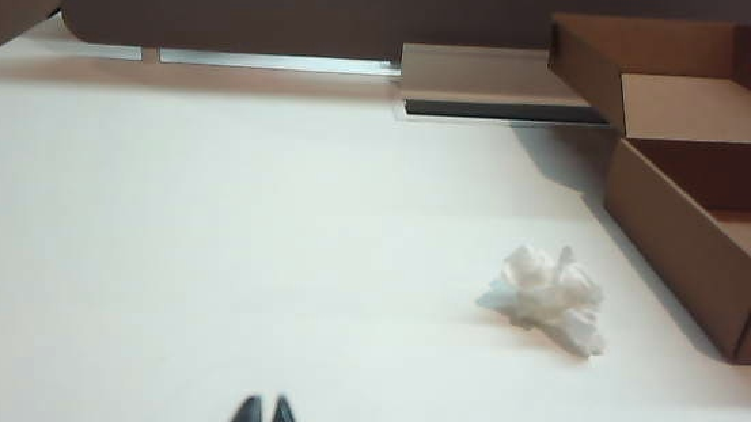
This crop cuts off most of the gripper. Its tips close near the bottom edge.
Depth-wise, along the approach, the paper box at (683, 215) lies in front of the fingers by 0.275 m.
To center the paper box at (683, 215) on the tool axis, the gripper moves 0.236 m to the right and 0.138 m down.
